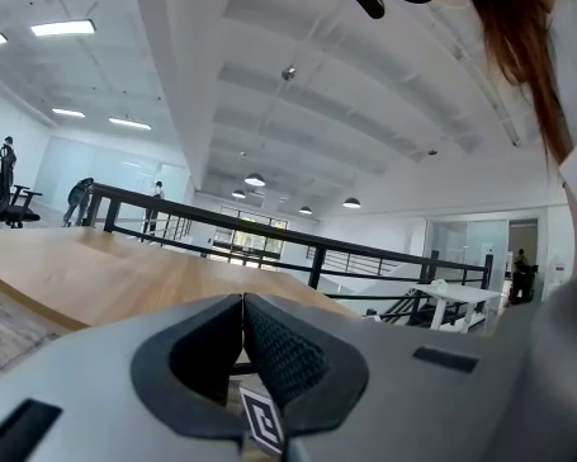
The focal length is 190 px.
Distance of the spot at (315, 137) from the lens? 4.97 m
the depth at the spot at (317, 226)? 7.87 m
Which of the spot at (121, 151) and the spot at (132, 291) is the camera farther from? The spot at (121, 151)
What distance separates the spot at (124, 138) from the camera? 4.13 m
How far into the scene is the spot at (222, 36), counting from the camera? 1.93 m
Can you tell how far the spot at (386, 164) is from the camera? 5.91 m
